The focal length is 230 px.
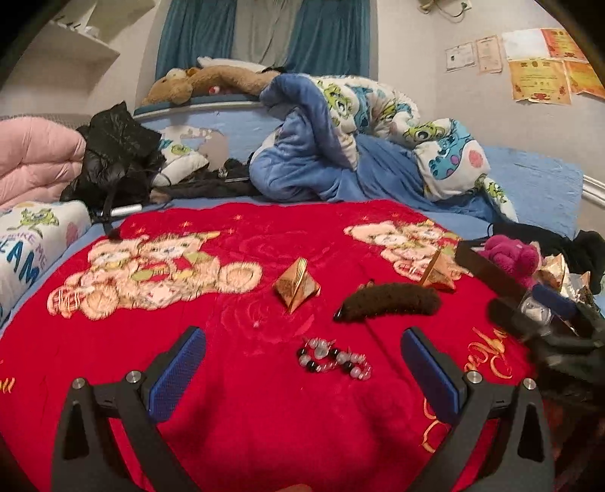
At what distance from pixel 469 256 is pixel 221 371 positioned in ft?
1.338

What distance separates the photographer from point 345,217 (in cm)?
59.4

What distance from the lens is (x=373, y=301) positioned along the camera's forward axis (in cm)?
22.2

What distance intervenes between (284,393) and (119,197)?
86.8 centimetres

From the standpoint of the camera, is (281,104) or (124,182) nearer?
(124,182)

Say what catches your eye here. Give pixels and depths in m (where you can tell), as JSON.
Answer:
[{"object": "furry clip", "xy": [389, 302], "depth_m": 0.223}, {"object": "red blanket", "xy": [226, 416], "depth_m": 0.124}, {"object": "bead bracelet", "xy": [333, 359]}]

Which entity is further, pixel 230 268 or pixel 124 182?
pixel 124 182

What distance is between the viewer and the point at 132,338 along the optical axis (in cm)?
16.9

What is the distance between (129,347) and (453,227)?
798mm

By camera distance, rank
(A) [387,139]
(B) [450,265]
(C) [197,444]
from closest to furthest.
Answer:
(C) [197,444] < (B) [450,265] < (A) [387,139]

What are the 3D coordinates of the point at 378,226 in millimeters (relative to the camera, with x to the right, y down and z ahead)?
(180, -78, 531)

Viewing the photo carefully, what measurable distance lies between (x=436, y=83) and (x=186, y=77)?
1601 millimetres

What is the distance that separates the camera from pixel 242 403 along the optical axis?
0.446 ft

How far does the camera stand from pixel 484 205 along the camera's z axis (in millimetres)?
778

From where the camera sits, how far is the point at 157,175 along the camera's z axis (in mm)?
854

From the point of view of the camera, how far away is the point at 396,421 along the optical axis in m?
0.124

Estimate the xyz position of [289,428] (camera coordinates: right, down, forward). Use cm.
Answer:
(-0.9, 11.0, 12.1)

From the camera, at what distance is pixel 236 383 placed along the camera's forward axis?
0.151 m
